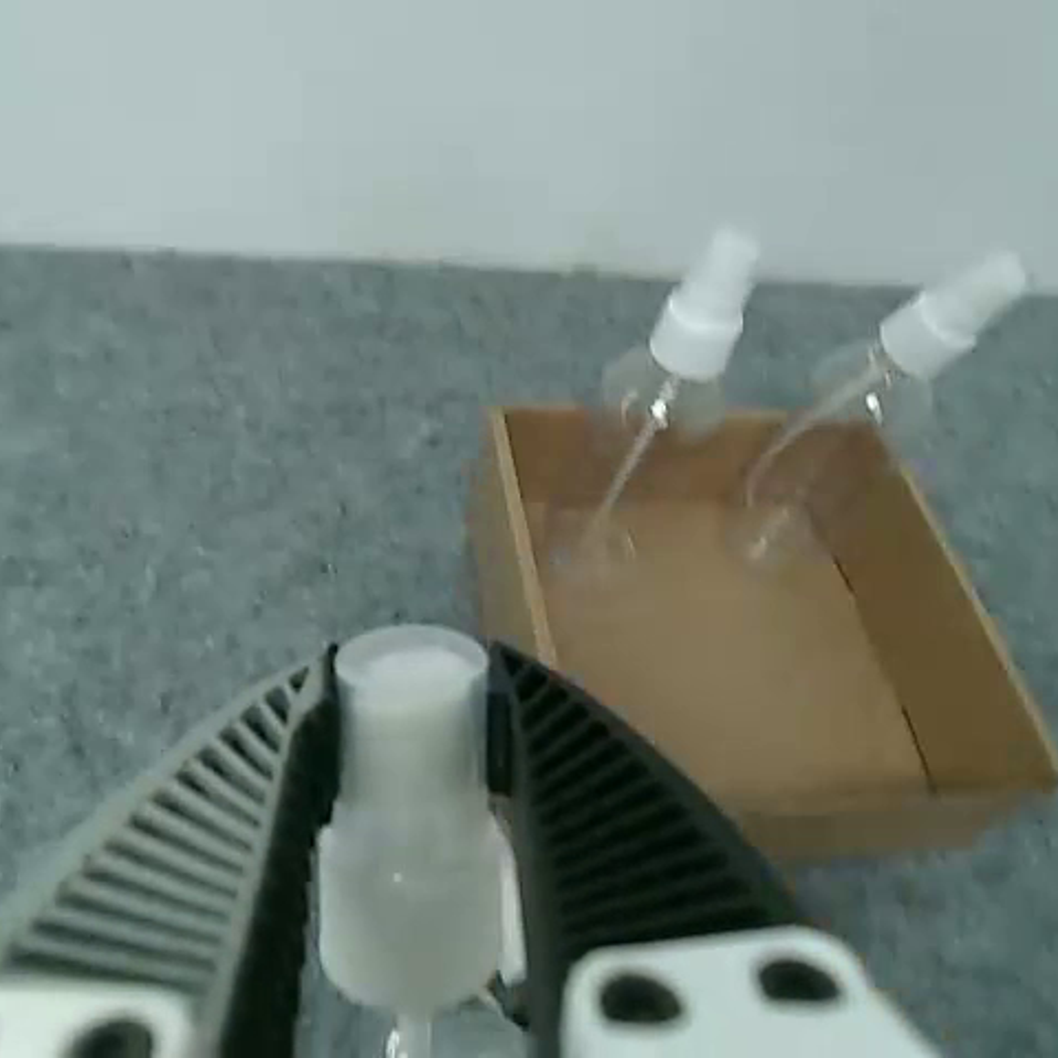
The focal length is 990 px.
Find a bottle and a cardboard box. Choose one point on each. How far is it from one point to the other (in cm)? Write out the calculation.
Bottle: pixel (803, 479), depth ≈ 40.6 cm
Cardboard box: pixel (843, 699), depth ≈ 39.8 cm
Gap across the image ≈ 8.9 cm
Depth gap = 40.6 - 39.8 = 0.8 cm
Total distance = √(gap across the image² + depth gap²) = √(8.9² + 0.8²) = 8.9 cm
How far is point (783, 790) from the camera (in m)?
0.368
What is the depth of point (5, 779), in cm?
32.0
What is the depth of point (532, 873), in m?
0.089
